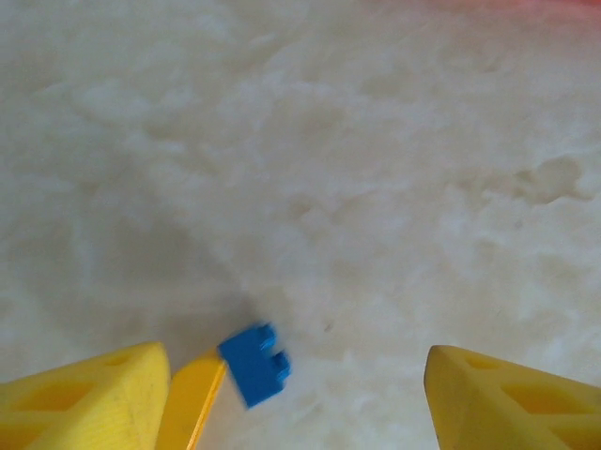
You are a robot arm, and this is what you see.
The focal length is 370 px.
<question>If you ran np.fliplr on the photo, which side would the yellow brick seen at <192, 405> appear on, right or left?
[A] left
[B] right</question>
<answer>B</answer>
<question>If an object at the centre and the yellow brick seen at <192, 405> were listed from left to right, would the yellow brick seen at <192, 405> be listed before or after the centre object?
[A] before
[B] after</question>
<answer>A</answer>
